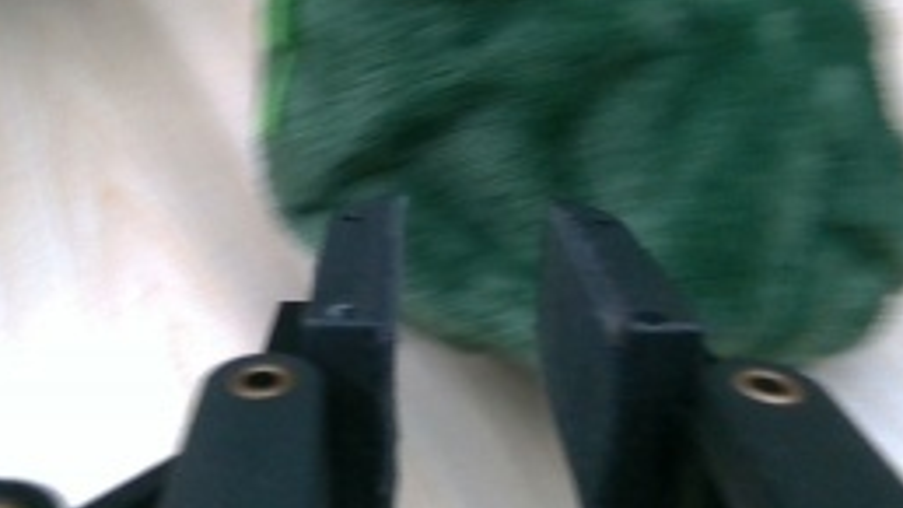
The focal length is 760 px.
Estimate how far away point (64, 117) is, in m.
0.236
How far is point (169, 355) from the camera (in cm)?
18.6
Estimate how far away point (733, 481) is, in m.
0.063
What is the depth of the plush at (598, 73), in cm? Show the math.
True size ≈ 11.9 cm
Endpoints: (267, 73), (880, 73)
Size in pixels = 880 - 267 = 613 px
Distance from the camera = focal length × true size / size in pixels = 760 × 11.9 / 613 = 14.8 cm
